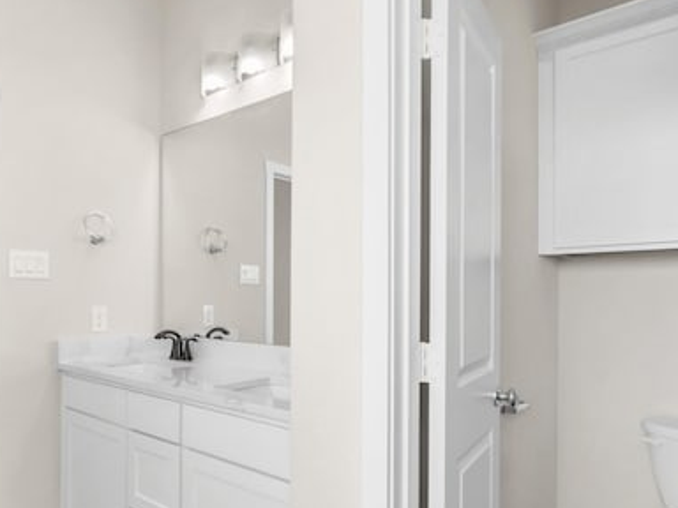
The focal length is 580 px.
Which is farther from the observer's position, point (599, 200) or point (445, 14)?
point (599, 200)

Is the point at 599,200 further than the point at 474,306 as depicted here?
Yes

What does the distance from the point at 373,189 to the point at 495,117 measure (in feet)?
2.25

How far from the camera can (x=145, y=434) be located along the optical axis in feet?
6.31

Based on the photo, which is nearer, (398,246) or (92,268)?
(398,246)

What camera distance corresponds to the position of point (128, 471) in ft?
6.52

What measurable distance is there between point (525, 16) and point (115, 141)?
1.82 meters

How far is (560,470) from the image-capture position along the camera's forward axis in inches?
106

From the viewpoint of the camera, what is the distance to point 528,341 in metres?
2.34

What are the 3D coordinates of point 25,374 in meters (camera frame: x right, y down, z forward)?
(-1.32, 0.51, 2.24)

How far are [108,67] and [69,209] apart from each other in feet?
2.35

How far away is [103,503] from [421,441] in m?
1.46

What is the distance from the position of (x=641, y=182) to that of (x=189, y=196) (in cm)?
188

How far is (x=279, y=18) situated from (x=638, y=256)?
1780 millimetres

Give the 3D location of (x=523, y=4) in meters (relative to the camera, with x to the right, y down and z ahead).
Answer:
(0.69, -0.95, 2.42)

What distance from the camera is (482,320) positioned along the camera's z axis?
1.57m

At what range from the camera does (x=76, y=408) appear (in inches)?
88.9

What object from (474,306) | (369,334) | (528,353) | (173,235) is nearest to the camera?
(369,334)

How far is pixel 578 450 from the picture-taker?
8.76ft

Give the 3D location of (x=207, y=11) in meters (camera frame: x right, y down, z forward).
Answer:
(-0.63, -1.13, 2.73)

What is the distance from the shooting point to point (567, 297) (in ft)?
9.01

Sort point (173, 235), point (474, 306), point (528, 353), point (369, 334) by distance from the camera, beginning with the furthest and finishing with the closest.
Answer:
point (173, 235), point (528, 353), point (474, 306), point (369, 334)

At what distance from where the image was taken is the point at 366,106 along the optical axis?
128cm
